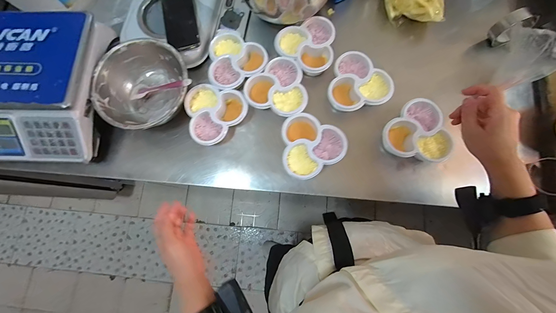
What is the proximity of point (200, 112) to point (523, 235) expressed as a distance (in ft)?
1.975

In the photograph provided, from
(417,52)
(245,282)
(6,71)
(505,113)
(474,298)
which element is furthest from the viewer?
(245,282)

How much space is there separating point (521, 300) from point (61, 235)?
1.743 meters

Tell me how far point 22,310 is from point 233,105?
1570 millimetres

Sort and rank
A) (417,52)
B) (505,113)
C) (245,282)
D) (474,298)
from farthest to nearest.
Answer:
1. (245,282)
2. (417,52)
3. (505,113)
4. (474,298)

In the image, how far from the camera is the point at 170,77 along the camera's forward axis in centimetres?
61.6

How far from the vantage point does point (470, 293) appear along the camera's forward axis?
209 millimetres

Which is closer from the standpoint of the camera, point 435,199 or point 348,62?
point 435,199

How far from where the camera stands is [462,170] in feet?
1.810

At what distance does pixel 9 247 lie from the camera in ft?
4.211

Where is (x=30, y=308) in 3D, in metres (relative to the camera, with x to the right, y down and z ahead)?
(-1.217, 0.747, 1.210)

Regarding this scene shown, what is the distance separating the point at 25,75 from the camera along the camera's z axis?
50.9cm

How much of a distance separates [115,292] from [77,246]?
315mm

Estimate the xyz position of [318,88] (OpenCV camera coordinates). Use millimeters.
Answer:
(103, -171, 623)

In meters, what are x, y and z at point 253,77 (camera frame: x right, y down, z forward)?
(-0.057, -0.183, 0.572)

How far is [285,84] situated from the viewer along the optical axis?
57.5 centimetres

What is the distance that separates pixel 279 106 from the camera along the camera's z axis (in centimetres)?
55.9

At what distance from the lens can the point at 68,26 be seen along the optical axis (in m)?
0.533

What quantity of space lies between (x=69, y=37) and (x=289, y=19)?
47.8 cm

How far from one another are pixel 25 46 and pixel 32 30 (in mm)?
40

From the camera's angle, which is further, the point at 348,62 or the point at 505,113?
the point at 348,62

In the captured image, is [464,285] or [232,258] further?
[232,258]

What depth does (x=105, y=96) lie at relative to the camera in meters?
0.568
